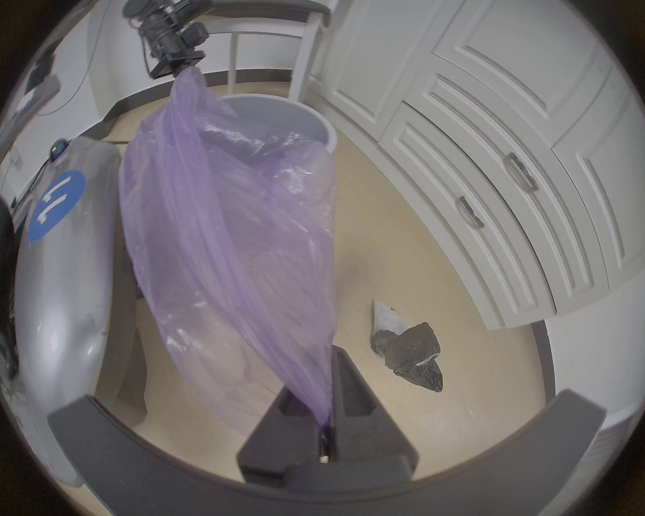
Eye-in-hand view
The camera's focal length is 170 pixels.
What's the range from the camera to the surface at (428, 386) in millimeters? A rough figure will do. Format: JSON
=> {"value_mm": 173}
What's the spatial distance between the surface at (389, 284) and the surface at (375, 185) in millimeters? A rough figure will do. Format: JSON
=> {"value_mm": 353}
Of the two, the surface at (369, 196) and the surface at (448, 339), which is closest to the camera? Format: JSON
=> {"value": "surface at (448, 339)"}
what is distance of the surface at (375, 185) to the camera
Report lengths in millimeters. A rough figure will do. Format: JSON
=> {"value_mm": 568}
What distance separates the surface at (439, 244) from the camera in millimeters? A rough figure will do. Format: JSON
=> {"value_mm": 528}
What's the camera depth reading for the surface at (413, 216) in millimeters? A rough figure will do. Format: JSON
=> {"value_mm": 560}
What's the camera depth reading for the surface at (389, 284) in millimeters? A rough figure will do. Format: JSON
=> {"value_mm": 414}
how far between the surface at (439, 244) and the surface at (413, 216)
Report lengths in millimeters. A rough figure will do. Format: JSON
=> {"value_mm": 134}
